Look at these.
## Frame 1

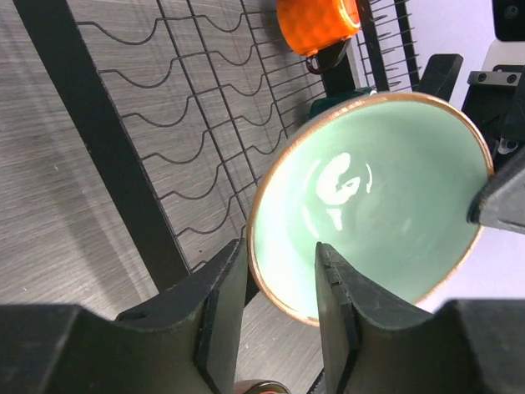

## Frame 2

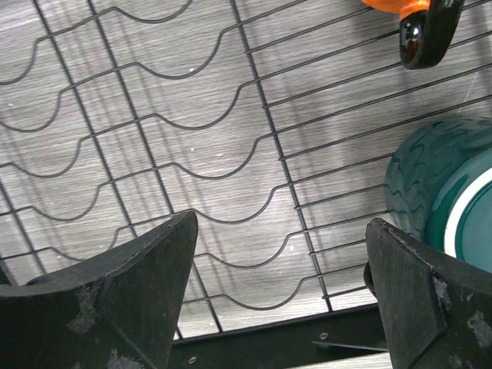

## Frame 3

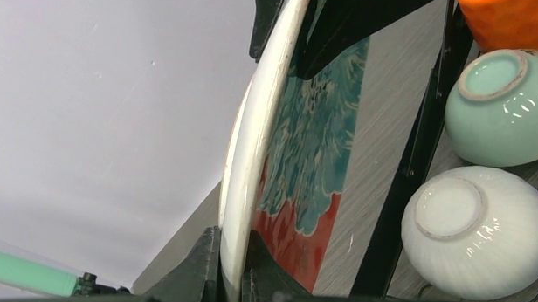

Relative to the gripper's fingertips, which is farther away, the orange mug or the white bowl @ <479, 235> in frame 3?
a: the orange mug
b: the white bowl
a
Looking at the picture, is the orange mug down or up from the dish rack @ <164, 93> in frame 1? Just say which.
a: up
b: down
a
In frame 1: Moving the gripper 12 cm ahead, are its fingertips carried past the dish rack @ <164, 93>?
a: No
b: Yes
a
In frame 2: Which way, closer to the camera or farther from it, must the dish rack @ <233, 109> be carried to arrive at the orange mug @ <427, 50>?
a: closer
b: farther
a
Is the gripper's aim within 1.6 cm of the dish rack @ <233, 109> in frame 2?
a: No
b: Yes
a
